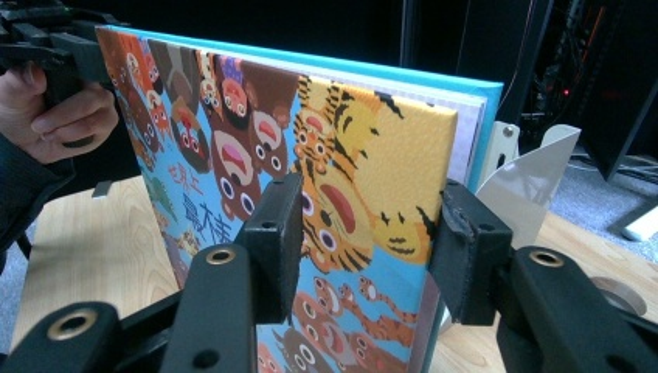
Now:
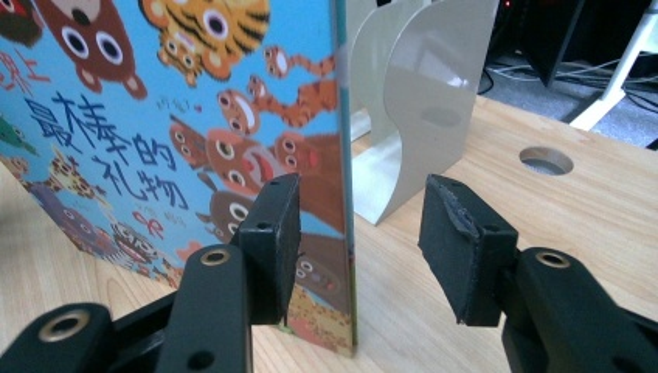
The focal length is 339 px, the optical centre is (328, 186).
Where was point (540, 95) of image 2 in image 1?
[599, 187]
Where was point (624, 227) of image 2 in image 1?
out of view
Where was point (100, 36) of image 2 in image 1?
[244, 195]
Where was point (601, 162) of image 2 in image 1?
out of view
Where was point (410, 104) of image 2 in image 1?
hidden
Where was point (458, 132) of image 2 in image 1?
hidden
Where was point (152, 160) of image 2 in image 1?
hidden
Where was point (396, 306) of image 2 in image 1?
out of view
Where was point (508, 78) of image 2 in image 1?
hidden
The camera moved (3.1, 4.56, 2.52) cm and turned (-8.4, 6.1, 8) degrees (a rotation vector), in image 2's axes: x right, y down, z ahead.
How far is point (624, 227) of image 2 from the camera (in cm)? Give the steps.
Same point in image 1: out of view, so can't triangulate
Depth by eye ≈ 27.6 cm
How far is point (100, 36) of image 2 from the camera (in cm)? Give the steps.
Same point in image 1: (244, 195)
Lens distortion: small
Corrected for the turn = (244, 195) rotated by (8.4, -6.1, -8) degrees = (203, 159)
Parallax in y = 159 - 36 = 123 px
Pixels from centre = 159 - 186 = -27 px
Depth = (focal length * move down - pixels from centre * move ahead) / parallax = (339 * 4.56 - (-27) * 2.52) / 123 = (1545.84 - (-68.04)) / 123 = 1613.88 / 123 = 13.1 cm
